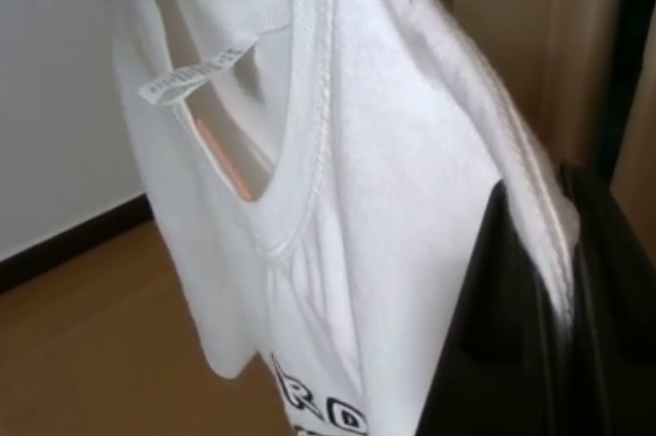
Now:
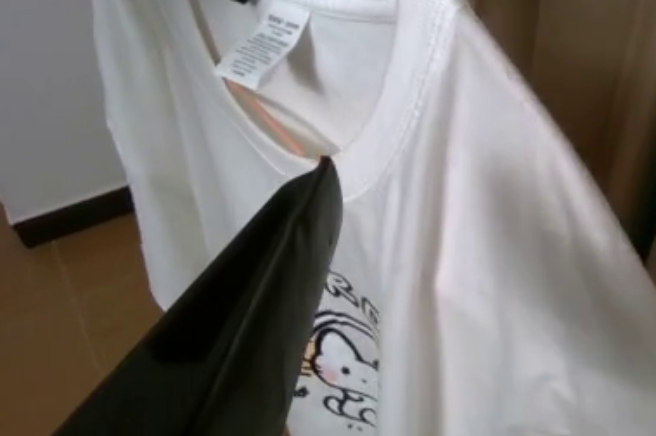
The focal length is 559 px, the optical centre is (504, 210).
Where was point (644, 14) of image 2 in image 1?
[560, 13]
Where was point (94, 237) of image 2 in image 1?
[2, 312]
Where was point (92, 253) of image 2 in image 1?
[2, 329]
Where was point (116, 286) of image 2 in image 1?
[36, 361]
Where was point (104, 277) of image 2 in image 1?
[20, 354]
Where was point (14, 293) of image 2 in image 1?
out of view
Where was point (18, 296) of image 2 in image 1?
out of view
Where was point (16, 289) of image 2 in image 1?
out of view
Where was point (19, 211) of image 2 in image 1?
out of view
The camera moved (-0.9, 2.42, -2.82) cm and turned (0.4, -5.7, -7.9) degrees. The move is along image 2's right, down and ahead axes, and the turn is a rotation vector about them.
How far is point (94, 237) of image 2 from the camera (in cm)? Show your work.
In image 1: (2, 312)
Lens distortion: too large to triangulate
Estimated depth ≈ 156.6 cm
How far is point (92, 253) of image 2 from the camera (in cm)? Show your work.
In image 1: (2, 329)
Lens distortion: too large to triangulate
Estimated depth ≈ 153.2 cm
